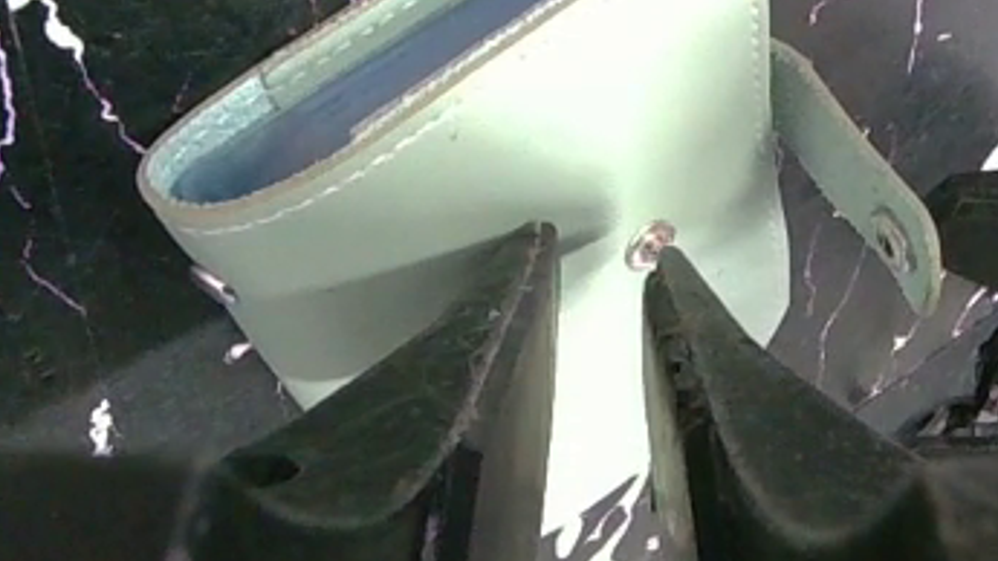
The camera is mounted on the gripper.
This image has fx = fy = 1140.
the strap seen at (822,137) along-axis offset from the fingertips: 2.3 centimetres.
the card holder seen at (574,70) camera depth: 12.7 centimetres.
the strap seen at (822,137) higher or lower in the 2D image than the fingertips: Higher.
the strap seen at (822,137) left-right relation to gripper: Right.
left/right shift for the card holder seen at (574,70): Left by 0.2 centimetres.
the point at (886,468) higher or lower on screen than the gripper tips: Lower.
